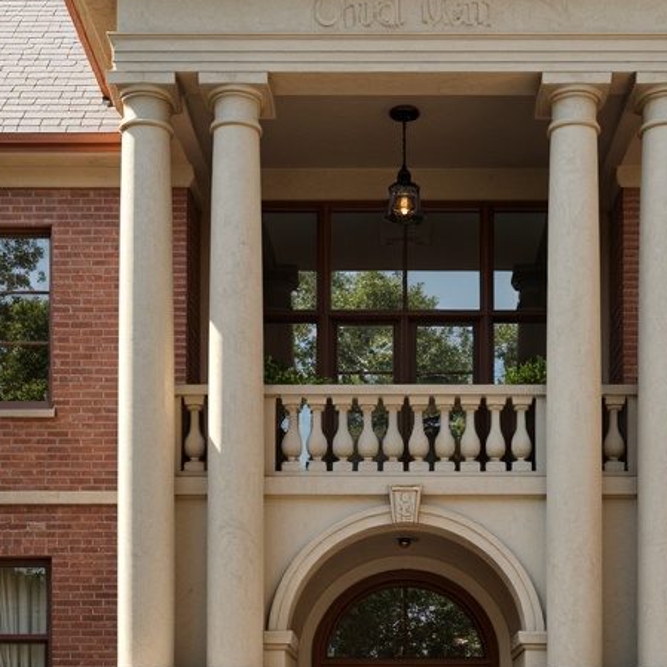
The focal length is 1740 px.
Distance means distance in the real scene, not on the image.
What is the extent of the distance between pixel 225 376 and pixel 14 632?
14.7 ft

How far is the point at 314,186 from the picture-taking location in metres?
19.5

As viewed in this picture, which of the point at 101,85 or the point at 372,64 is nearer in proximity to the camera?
the point at 372,64

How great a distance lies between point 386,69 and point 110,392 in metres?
4.83

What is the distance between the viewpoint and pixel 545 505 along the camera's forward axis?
16138mm

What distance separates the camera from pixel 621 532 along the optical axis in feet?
53.6

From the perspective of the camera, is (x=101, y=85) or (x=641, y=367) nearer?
(x=641, y=367)

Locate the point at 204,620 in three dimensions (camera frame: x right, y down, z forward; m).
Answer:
(-1.20, 2.67, 16.26)

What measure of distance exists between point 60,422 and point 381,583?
385cm

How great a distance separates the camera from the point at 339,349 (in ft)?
64.0

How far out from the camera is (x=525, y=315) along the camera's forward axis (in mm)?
19346

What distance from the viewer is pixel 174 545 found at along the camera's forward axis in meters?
16.1

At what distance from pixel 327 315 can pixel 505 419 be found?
2849 millimetres

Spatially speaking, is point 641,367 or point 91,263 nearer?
point 641,367

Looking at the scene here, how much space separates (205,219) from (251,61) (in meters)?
3.90

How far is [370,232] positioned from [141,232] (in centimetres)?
424

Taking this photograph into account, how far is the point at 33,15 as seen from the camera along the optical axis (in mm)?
22711

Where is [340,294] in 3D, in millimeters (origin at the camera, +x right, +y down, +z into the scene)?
(85, -434, 19542)

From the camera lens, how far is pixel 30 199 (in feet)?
62.2

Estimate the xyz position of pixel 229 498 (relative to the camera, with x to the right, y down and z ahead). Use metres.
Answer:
(-0.93, 1.48, 15.66)

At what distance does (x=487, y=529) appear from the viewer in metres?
16.3
